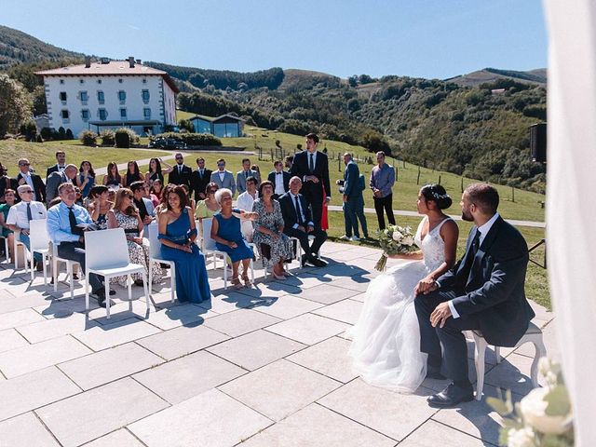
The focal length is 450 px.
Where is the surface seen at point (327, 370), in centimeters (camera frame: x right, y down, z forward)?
(26, 129, 391)

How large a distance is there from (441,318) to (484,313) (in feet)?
1.00

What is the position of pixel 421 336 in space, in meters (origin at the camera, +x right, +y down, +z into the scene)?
(1.02, 0.93, 3.69)

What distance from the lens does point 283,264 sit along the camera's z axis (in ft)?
23.2

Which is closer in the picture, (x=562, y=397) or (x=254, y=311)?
(x=562, y=397)

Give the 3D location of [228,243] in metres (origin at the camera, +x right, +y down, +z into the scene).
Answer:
(-1.01, 0.29, 6.50)

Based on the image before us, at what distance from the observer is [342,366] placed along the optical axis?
398 cm

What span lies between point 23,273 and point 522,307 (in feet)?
25.2

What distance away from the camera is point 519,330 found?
3289 millimetres

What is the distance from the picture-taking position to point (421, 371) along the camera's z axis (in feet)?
11.8

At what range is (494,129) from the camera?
78.4 meters

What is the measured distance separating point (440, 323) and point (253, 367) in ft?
5.45

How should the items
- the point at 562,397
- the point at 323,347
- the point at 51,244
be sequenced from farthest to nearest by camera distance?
1. the point at 51,244
2. the point at 323,347
3. the point at 562,397

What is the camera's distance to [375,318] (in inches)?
158

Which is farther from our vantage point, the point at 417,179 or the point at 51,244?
the point at 417,179

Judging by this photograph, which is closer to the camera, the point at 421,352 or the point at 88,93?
the point at 421,352

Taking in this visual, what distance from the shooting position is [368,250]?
9039 millimetres

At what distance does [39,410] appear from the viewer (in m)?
3.31

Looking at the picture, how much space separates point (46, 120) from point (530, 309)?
77.9m

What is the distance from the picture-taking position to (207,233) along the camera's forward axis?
7047 mm

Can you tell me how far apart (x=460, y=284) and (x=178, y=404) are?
2.41 meters

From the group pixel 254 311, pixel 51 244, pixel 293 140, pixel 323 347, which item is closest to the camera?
pixel 323 347

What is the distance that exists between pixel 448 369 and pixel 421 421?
20.4 inches
